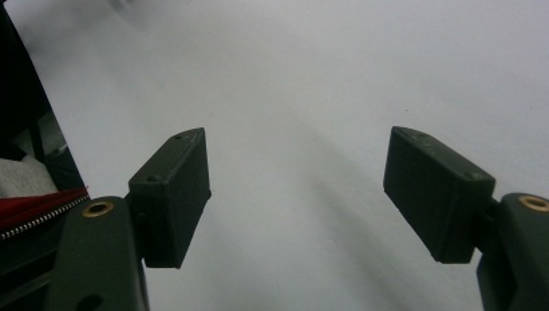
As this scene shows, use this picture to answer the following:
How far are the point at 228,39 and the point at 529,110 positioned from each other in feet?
0.703

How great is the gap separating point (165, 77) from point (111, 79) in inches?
2.41

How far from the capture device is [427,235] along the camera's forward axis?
0.275 ft

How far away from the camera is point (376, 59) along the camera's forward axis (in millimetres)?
196

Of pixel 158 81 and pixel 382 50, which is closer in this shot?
pixel 382 50

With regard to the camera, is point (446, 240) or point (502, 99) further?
point (502, 99)

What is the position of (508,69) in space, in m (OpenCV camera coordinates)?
(0.136, -0.050, 0.166)

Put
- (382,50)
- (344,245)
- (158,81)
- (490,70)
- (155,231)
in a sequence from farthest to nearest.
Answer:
(158,81), (382,50), (490,70), (344,245), (155,231)

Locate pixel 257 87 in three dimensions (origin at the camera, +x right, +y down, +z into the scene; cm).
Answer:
(-1.2, -5.0, 21.3)

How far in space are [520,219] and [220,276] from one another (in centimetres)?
13.4

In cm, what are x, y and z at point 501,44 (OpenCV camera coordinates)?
(13.9, -6.7, 17.5)

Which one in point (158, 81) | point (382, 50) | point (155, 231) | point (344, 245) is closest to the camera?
point (155, 231)

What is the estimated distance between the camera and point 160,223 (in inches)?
2.91

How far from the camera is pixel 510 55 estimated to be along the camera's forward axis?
17.0 centimetres

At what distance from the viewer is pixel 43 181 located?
238 mm

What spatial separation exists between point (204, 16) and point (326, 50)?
134 millimetres

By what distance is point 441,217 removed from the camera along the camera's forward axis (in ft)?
0.254

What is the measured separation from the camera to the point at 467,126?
0.157m

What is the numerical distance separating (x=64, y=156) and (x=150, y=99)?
3.74 inches

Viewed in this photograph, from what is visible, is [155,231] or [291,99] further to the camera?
[291,99]

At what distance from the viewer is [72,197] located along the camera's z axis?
8.41 inches

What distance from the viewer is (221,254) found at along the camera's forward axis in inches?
6.35

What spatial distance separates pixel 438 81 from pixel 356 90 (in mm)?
48
